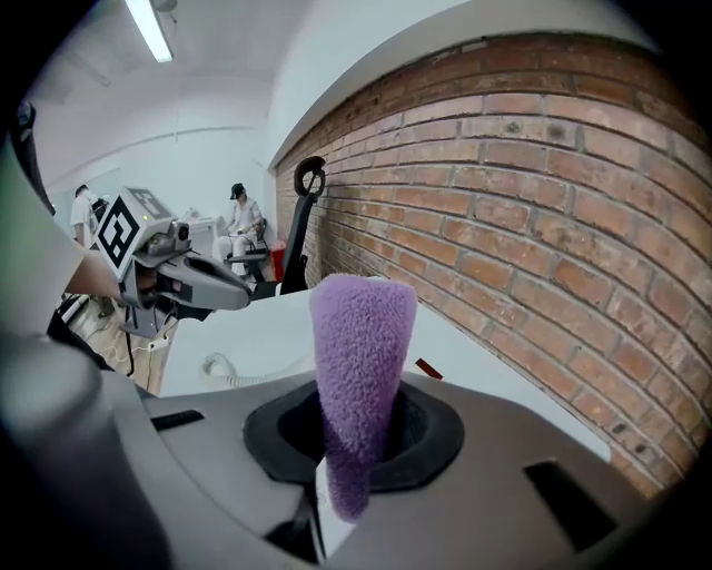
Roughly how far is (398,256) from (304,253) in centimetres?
106.7

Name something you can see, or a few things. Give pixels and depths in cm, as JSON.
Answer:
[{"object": "cloth", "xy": [359, 366], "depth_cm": 5.8}]

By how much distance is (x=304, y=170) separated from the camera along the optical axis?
55.6 cm

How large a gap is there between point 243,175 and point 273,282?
7.786 ft

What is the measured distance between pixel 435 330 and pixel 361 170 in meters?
0.603

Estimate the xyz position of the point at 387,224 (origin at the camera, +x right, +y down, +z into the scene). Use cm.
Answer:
(9.8, -19.0, 51.9)

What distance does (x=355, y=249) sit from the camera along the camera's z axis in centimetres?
70.5

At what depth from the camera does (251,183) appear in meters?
2.227

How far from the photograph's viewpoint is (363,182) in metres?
0.577

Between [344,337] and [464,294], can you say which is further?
[464,294]

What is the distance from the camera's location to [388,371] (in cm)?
6.1

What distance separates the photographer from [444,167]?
1.056 ft

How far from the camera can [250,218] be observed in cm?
202.8

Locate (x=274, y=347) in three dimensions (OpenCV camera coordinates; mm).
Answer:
(-155, 120, 284)

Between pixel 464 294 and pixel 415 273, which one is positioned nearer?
pixel 464 294

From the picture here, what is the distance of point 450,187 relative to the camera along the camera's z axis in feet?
1.068

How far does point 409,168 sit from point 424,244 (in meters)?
0.218

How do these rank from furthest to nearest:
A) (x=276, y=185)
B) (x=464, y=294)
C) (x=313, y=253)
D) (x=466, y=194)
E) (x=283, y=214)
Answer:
(x=276, y=185)
(x=283, y=214)
(x=313, y=253)
(x=464, y=294)
(x=466, y=194)
